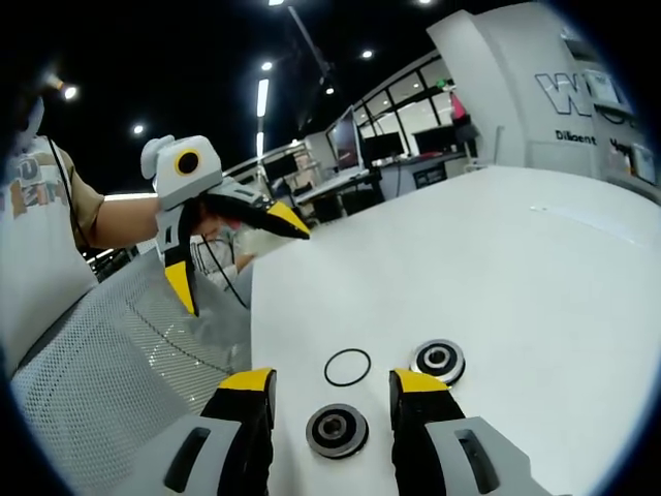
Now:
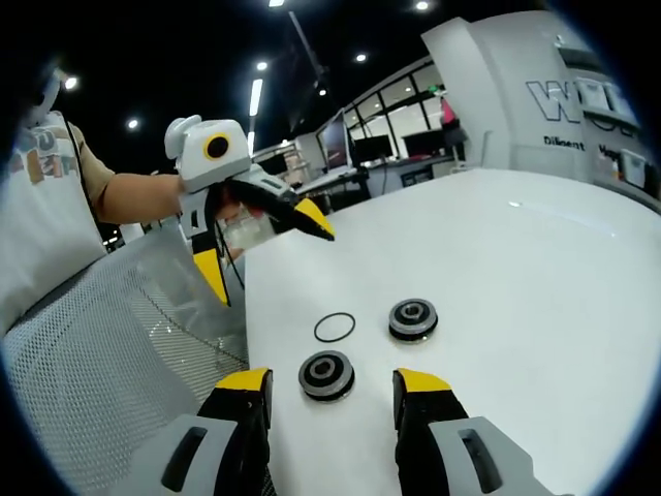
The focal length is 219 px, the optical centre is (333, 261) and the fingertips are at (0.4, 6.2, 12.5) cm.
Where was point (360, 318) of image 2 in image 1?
[375, 357]
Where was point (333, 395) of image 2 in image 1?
[345, 454]
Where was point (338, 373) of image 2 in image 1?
[350, 433]
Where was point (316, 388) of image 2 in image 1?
[327, 449]
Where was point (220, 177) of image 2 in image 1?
[194, 192]
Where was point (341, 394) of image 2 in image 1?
[354, 452]
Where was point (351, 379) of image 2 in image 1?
[365, 437]
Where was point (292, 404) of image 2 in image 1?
[304, 450]
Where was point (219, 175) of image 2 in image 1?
[193, 190]
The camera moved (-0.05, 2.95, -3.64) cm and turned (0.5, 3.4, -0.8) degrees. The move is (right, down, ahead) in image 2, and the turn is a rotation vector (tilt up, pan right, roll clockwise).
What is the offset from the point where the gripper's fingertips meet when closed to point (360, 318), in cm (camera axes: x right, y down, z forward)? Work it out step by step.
Match in image 1: (375, 357)
Lens distortion: too large to triangulate
Estimated depth ≈ 21.9 cm
Right of the camera ≈ 2.8 cm
Down from the camera ≈ 5.9 cm
From the fingertips = (right, down, depth) - fingertips = (2.8, 5.9, 21.9) - (0.4, 6.2, 12.5) = (2.4, -0.3, 9.4) cm
Would closing now pinch that exact spot? no
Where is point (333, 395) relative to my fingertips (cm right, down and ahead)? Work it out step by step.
Match in image 1: (345, 454)
Lens distortion: too large to triangulate
Estimated depth ≈ 13.7 cm
Right of the camera ≈ 0.0 cm
Down from the camera ≈ 9.7 cm
From the fingertips = (right, down, depth) - fingertips = (0.0, 9.7, 13.7) - (0.4, 6.2, 12.5) = (-0.4, 3.5, 1.2) cm
Would closing now pinch that exact spot? no
